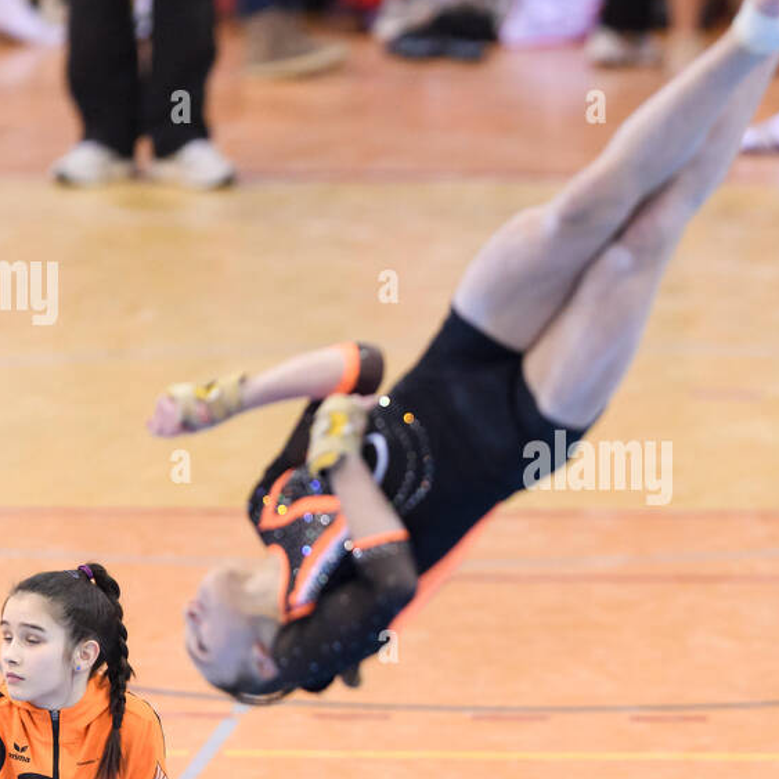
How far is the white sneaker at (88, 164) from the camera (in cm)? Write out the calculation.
Opposite edges: (51, 172), (134, 163)
True span across the view ≈ 35.0 cm
Span in the image = sqrt((134 - 51)^2 + (172 - 163)^2) = 83 px
Focal length ≈ 2890 px
Distance from the camera = focal length * true span / span in the image = 2890 * 35.0 / 83 = 1218.7 cm
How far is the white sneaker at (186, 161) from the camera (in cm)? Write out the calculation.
Opposite edges: (147, 166), (234, 167)
True span across the view ≈ 35.9 cm
Span in the image = sqrt((234 - 147)^2 + (167 - 166)^2) = 87 px
Distance from the camera = focal length * true span / span in the image = 2890 * 35.9 / 87 = 1192.5 cm
